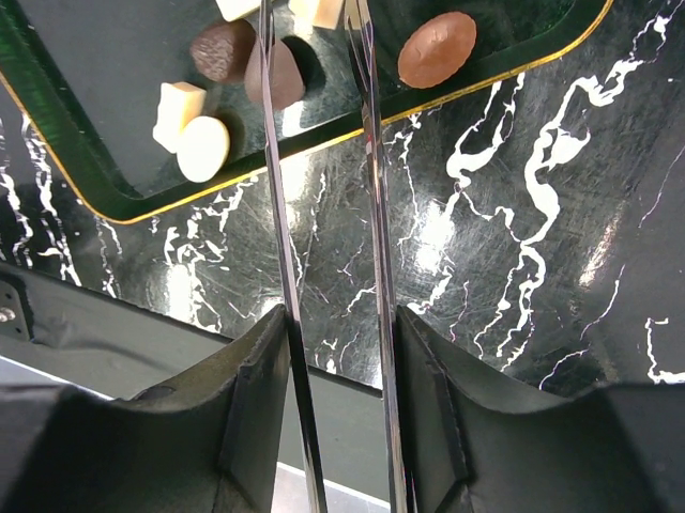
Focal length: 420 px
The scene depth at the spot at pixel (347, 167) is 24.4 cm.
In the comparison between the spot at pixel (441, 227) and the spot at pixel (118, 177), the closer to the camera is the spot at pixel (441, 227).
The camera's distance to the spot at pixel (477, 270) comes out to 25.3 cm.
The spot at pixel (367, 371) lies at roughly 31.4 cm from the camera.
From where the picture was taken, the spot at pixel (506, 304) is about 25.8 cm away.
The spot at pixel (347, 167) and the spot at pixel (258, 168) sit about 5.1 cm from each other.
